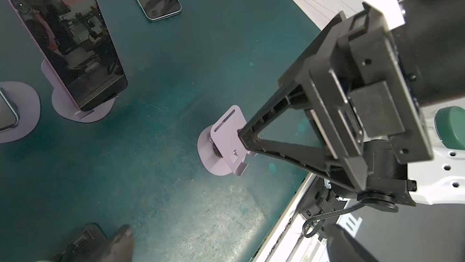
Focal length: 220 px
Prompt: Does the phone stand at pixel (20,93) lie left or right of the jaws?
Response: Looks like left.

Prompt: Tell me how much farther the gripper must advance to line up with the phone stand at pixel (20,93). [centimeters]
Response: 23.3 cm ahead.

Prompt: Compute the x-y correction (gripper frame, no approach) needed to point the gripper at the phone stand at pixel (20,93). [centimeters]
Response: It's 29.4 cm to the left and 2.7 cm down.

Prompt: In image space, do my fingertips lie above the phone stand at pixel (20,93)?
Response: No.

